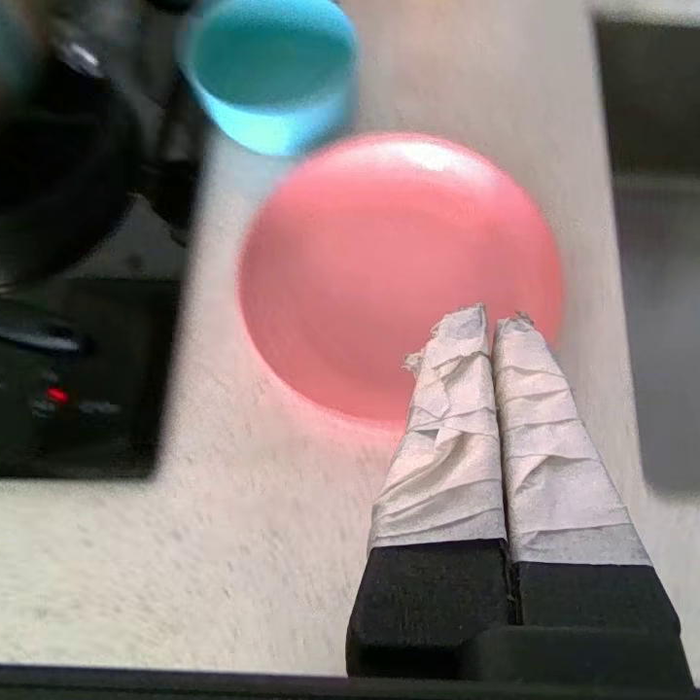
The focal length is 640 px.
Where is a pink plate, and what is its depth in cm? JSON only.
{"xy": [402, 234], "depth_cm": 41.3}
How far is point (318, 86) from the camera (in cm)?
43.4
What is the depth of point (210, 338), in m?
0.38
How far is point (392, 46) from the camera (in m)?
0.48
